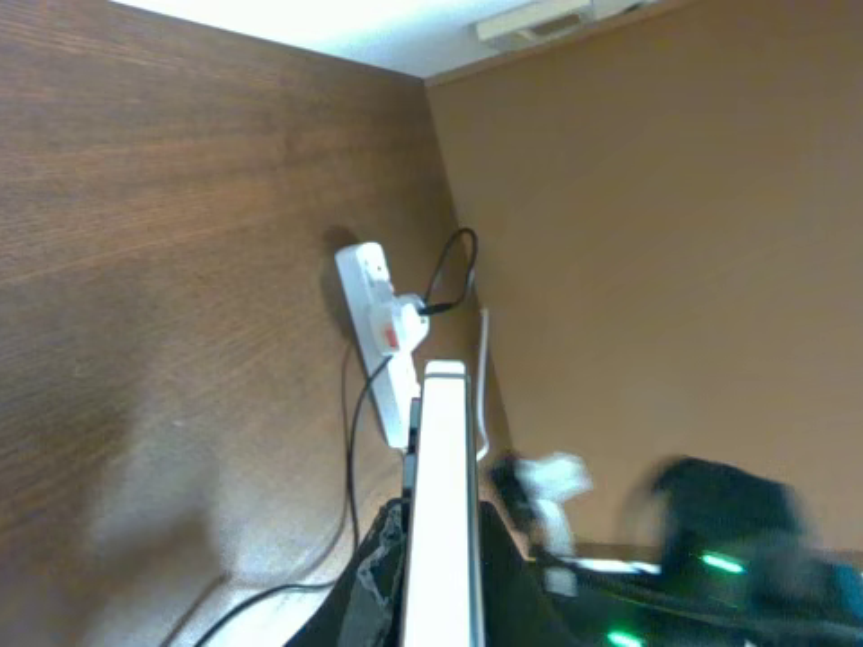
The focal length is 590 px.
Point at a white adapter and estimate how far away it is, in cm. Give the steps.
Position in the image: (391, 324)
Edge pixels: (362, 351), (426, 333)
Span in the image = √((426 − 362)² + (351 − 333)²) = 66 px
Real span ≈ 6.4 cm
Depth = focal length × real span / span in the image = 590 × 6.4 / 66 = 57.2 cm
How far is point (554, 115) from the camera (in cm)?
83.2
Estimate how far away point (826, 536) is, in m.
0.862
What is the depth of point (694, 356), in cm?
85.7
